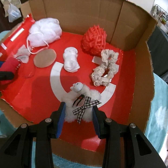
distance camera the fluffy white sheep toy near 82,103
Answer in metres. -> Close to 0.111 metres.
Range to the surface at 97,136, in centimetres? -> I'd estimate 12.1 centimetres.
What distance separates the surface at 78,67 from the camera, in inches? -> Looks like 6.1 inches.
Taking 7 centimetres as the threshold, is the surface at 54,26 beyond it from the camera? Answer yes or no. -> Yes
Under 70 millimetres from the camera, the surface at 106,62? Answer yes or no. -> No
